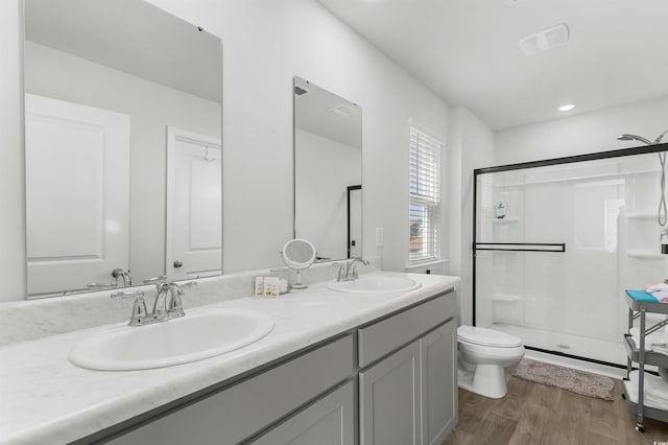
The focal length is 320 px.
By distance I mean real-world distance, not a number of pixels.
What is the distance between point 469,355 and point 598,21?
232 centimetres

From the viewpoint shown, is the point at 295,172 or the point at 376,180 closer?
the point at 295,172

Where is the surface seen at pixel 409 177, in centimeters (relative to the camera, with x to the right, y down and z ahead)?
(61, -37, 259)

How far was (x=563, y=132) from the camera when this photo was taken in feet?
12.0

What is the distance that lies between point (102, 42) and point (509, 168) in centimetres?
335

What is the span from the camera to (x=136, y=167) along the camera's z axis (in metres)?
1.11

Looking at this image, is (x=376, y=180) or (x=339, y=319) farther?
(x=376, y=180)

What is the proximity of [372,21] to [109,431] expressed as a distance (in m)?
2.25

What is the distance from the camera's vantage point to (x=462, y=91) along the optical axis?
116 inches

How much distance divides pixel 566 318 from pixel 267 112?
3393mm

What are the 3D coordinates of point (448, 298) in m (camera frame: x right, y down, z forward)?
(0.63, 0.42, 1.76)

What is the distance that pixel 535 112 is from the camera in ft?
11.4

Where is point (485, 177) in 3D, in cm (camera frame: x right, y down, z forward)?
(162, -49, 342)

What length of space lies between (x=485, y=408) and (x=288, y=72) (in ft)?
8.03

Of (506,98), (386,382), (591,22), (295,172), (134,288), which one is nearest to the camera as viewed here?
(134,288)

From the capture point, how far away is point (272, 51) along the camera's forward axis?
1540 mm

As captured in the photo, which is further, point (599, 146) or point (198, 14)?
point (599, 146)

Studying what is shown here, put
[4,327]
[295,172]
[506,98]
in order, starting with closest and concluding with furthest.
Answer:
1. [4,327]
2. [295,172]
3. [506,98]

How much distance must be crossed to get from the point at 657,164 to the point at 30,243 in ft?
13.1

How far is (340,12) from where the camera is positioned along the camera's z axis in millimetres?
1893

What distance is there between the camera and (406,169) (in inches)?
99.8

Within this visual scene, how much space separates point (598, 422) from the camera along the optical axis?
2.01 metres

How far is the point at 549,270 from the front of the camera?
3.27 m
